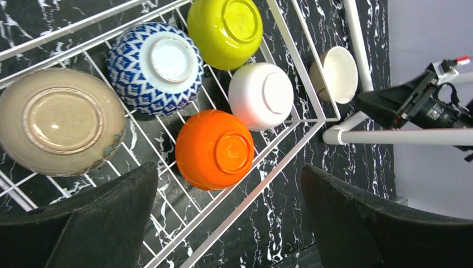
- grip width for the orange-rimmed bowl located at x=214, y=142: 0.10 metres.
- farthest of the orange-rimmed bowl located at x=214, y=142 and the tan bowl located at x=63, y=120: The orange-rimmed bowl.
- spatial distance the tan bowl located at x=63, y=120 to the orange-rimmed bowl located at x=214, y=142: 0.15 metres.
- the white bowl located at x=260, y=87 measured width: 0.10 metres.
